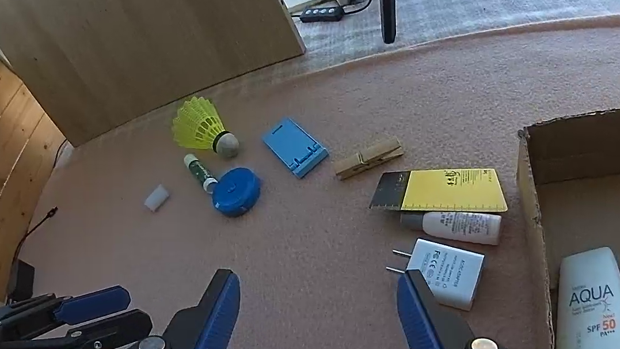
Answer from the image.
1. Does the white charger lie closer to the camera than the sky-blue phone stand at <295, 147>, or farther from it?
closer
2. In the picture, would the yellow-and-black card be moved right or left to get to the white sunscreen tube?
right
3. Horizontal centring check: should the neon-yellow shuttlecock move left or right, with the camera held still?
right
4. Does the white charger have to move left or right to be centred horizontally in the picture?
left
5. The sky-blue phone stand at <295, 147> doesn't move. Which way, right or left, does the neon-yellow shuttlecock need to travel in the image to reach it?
right
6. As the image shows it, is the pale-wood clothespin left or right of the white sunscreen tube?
left
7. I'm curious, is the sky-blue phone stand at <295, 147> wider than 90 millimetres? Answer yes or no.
no
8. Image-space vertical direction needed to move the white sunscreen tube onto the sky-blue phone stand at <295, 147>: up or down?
up
